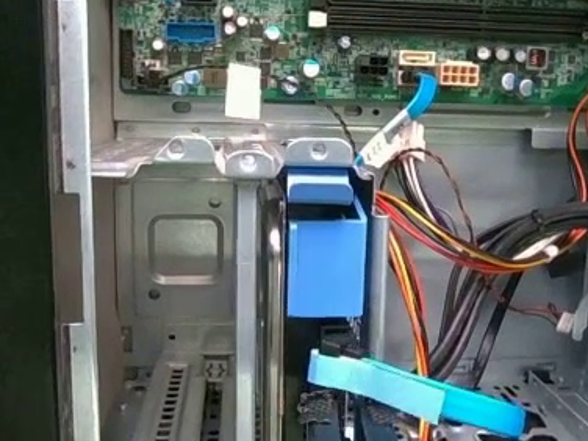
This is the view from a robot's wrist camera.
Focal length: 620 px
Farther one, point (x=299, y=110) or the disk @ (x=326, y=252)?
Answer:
point (x=299, y=110)
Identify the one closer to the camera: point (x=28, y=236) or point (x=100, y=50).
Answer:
point (x=28, y=236)
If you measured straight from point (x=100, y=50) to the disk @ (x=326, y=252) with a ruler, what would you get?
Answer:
161 millimeters
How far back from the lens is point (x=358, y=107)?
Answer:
313 millimeters
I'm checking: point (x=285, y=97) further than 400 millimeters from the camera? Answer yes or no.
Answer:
no
